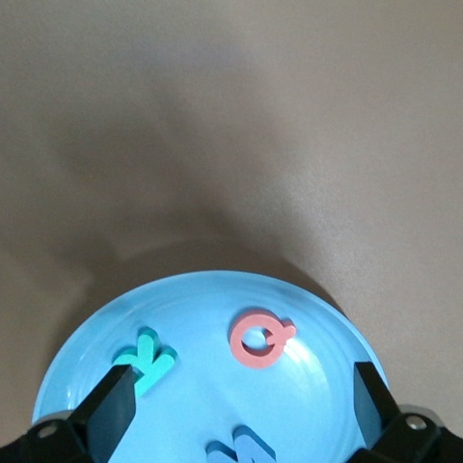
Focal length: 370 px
Tell me the distance between the camera and the blue plate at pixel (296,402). Answer in centimeters.

Approximately 22.5 cm.

Is the blue plate left or right of the gripper, and by how much, in centimeters?

2.8 cm right.

Should the gripper go up or down in the onboard camera view so it's aimed squarely at the blue plate?

Down.

